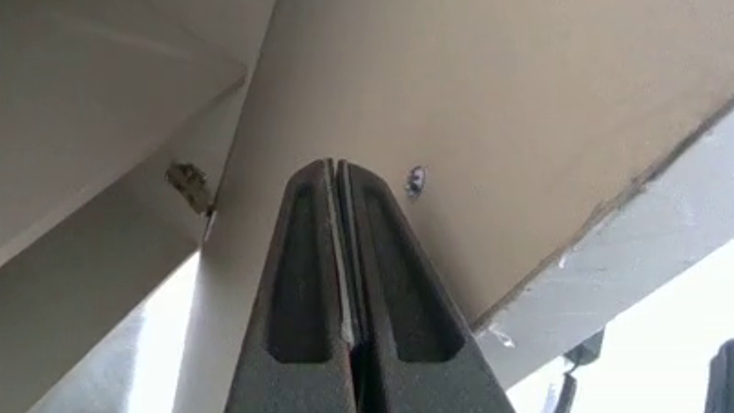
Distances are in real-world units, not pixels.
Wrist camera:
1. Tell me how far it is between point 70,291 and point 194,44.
29.2 cm
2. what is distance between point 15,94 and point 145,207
28.8 cm
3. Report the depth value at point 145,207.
63.9 cm
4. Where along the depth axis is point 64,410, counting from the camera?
61.6 cm
